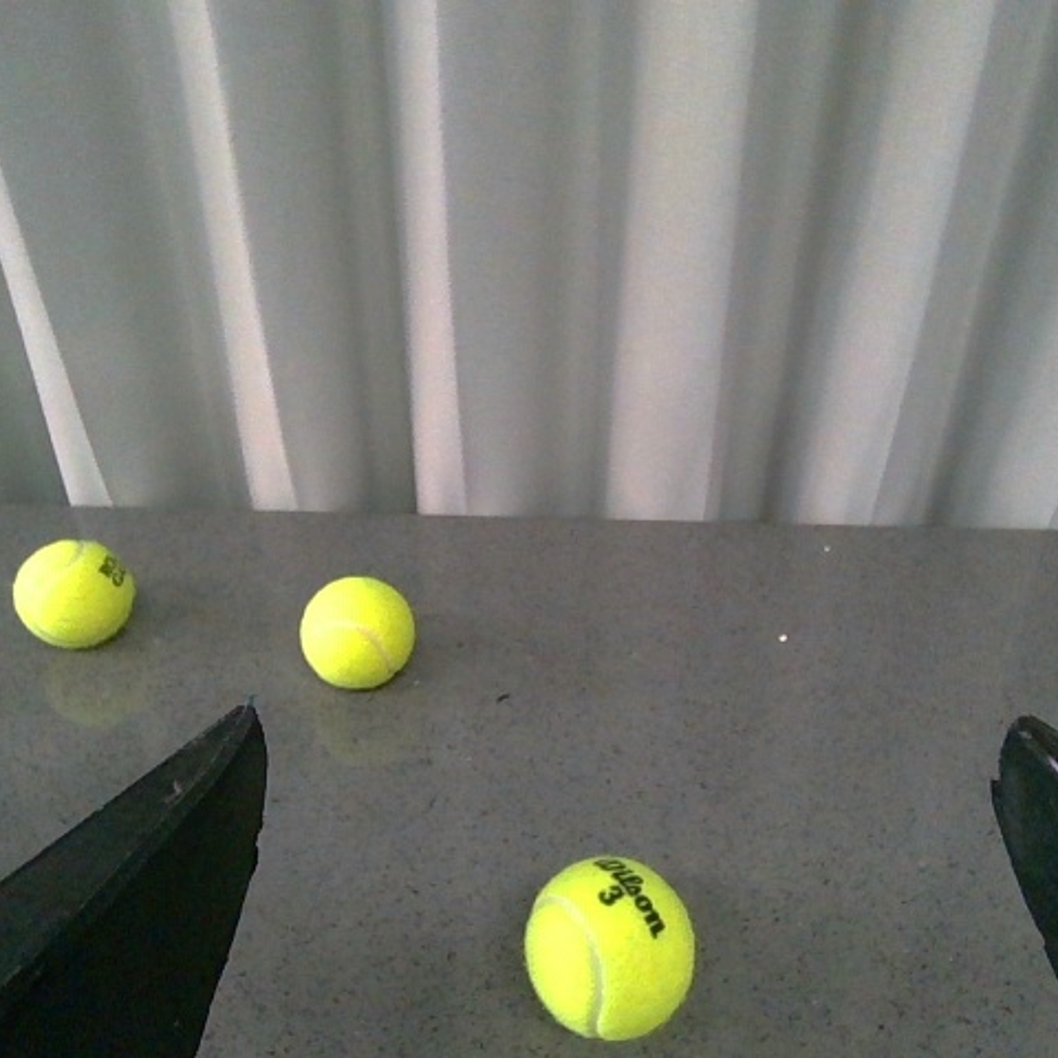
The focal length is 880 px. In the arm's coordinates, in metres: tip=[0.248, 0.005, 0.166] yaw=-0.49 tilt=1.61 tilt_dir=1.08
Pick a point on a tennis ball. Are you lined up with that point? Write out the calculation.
Tennis ball: pixel (609, 946)
Spot straight below the gripper: below the image
Error right in the image ≈ 0.011 m
Error up in the image ≈ 0.139 m
Image right, in the arm's axes = (cos(yaw), sin(yaw)) = (cos(-0.49), sin(-0.49)) = (0.882, -0.471)
Image up, in the arm's axes = (-sin(yaw), cos(yaw)) = (0.471, 0.882)
Move = error right × image right + error up × image up = 0.011 × (0.882, -0.471) + 0.139 × (0.471, 0.882) = (0.075, 0.117) m
New position = tip + move = (0.248, 0.005) + (0.075, 0.117) = (0.323, 0.122) m
Length of the move = √(0.075² + 0.117²) = 0.139 m
Lined up (within 0.02 m)? 0.139 ≥ 0.02, so no
